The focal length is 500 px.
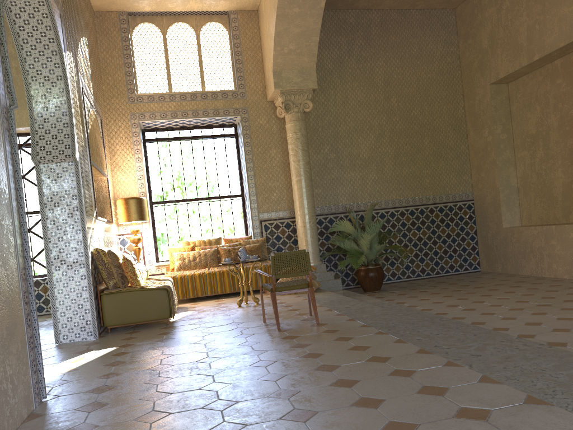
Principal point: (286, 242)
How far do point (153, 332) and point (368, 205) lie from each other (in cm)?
836

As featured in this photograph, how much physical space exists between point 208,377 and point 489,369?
9.51 ft

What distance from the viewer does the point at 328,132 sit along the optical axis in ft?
48.4

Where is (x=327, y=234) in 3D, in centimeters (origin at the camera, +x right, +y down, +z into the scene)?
(121, -23, 1473)

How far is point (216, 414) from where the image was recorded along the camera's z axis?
14.0 ft

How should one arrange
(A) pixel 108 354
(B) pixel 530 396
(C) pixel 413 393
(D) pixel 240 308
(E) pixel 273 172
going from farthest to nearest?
(E) pixel 273 172 > (D) pixel 240 308 > (A) pixel 108 354 > (C) pixel 413 393 > (B) pixel 530 396

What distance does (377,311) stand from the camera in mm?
8497

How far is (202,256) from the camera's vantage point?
1318cm

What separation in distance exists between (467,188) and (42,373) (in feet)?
45.0

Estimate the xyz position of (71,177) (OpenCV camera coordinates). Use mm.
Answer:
(-3705, -1130, 8555)

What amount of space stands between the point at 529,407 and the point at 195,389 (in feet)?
10.1

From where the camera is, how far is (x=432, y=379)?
15.1ft

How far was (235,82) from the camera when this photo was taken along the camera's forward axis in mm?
14408

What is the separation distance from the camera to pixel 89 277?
859 centimetres

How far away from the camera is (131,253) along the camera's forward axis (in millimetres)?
13550

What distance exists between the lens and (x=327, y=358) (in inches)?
227

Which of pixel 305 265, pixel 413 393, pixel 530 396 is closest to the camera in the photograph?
pixel 530 396

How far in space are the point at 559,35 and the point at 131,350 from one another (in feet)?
38.4

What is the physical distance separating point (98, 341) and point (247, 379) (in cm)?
426

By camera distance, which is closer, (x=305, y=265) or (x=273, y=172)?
(x=305, y=265)

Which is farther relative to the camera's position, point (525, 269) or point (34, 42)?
point (525, 269)

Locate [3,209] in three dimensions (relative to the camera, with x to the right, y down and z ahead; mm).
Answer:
(-2680, -312, 4685)

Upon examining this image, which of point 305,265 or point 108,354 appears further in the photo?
point 305,265
